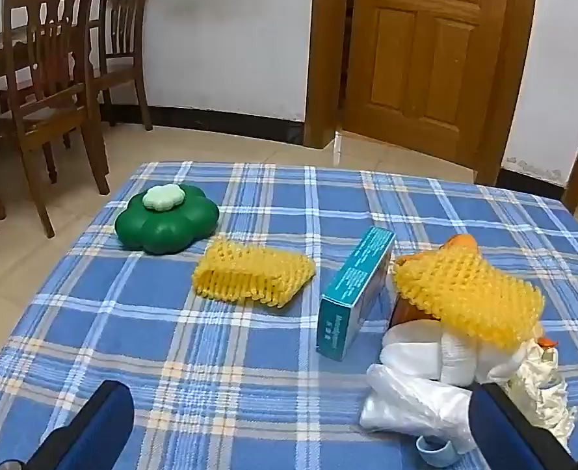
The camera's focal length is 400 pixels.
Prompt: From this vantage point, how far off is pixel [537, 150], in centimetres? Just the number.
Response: 157.1

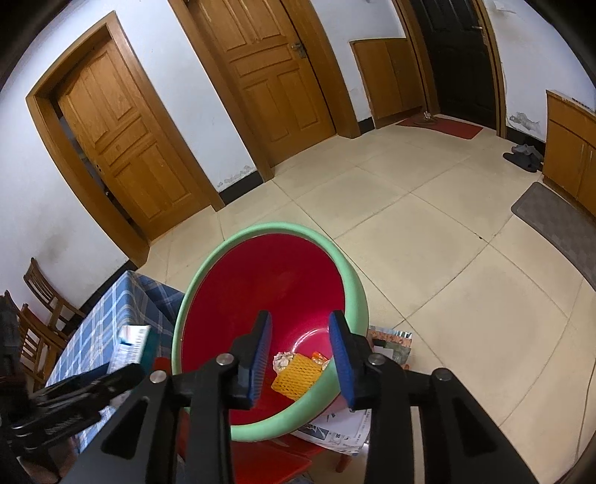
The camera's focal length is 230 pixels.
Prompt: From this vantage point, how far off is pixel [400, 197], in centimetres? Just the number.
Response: 106.9

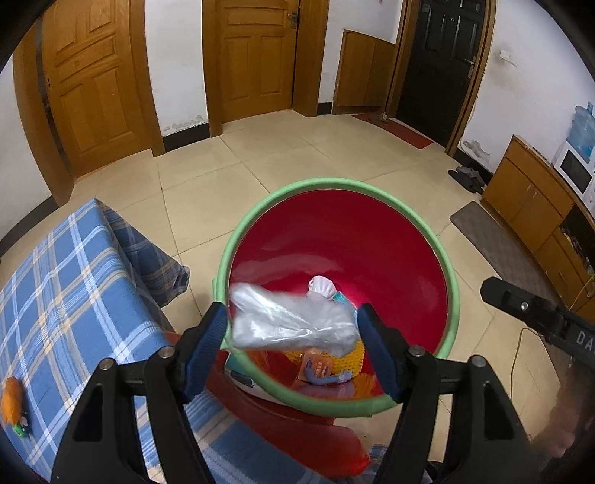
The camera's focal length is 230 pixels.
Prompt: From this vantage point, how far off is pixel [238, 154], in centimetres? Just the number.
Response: 133.5

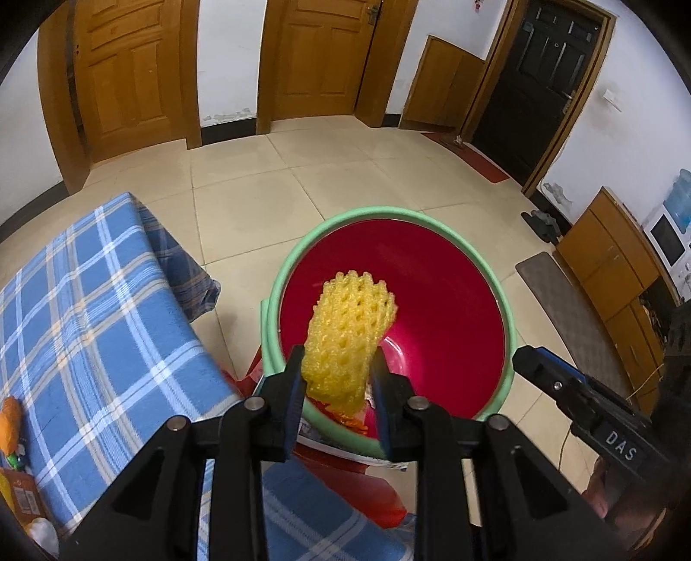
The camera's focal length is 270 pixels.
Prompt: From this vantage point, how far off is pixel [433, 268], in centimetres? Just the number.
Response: 32.3

